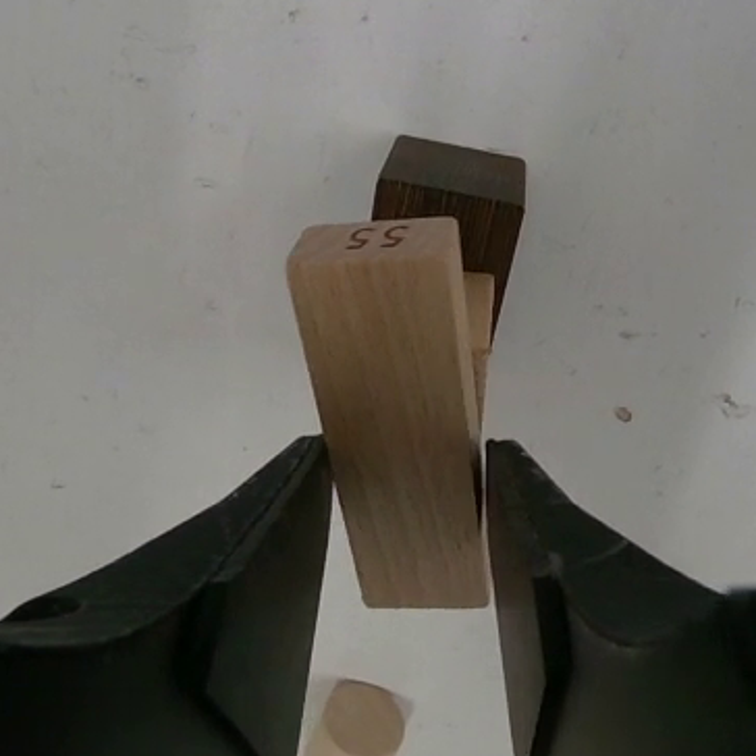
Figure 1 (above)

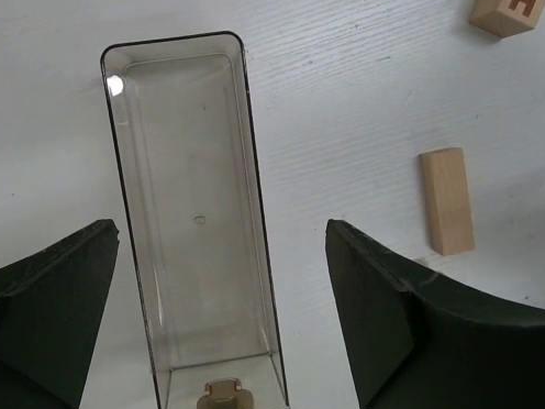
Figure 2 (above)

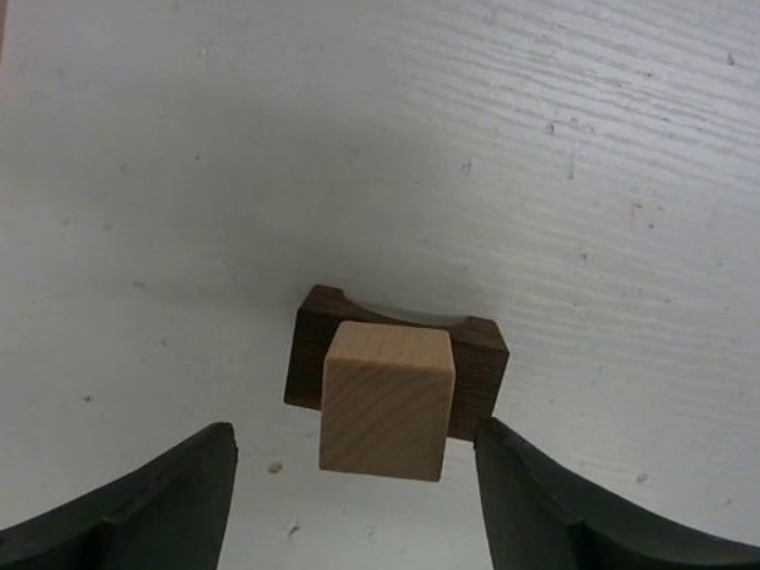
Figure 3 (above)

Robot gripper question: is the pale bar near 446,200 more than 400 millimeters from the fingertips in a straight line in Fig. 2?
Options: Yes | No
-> No
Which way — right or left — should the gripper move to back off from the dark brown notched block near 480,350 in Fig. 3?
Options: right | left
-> left
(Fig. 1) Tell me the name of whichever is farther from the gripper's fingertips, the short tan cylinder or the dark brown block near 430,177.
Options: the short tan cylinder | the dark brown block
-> the short tan cylinder
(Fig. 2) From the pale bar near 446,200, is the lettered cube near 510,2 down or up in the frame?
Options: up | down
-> up
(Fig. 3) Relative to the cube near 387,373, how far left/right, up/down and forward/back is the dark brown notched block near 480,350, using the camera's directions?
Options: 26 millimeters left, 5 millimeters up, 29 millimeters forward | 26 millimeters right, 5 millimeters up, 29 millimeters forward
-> 26 millimeters right, 5 millimeters up, 29 millimeters forward
